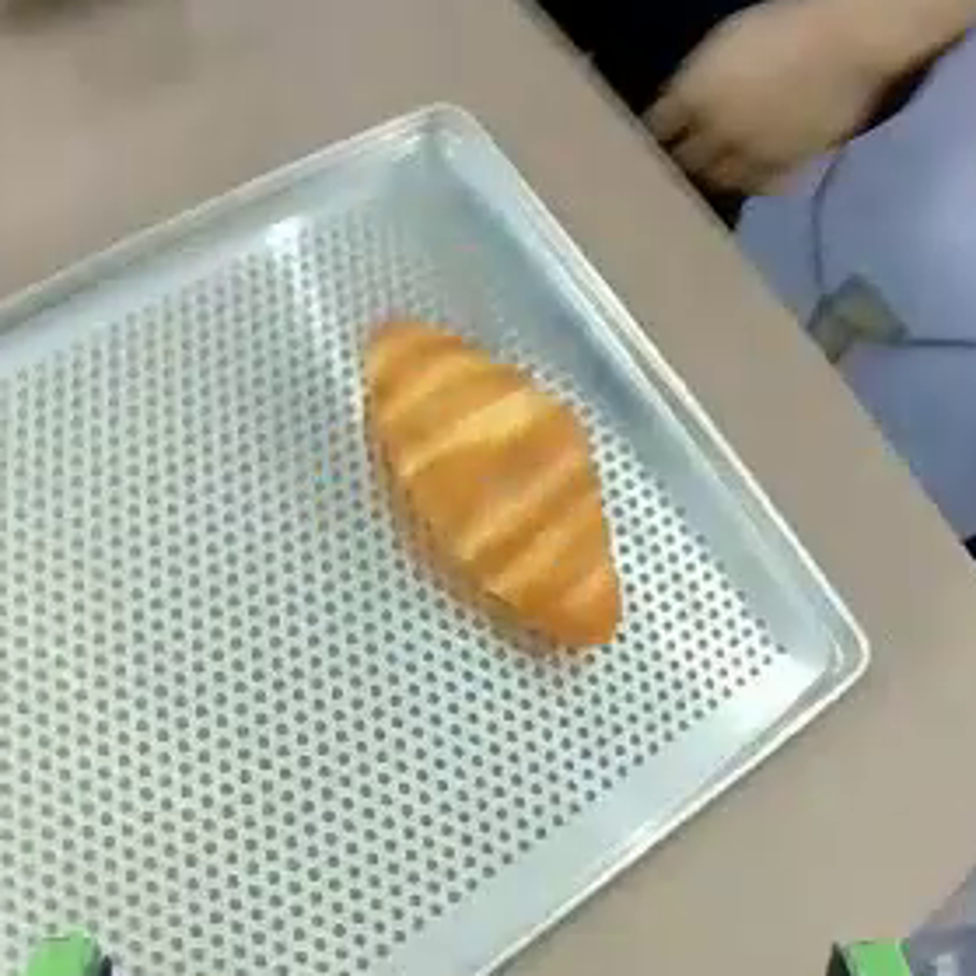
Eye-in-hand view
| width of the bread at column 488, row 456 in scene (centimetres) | 7.0 |
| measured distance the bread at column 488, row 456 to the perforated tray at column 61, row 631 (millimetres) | 164 |
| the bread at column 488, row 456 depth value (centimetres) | 44.3 |
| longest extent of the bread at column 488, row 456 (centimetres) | 13.9 |
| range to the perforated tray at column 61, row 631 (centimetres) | 43.6 |
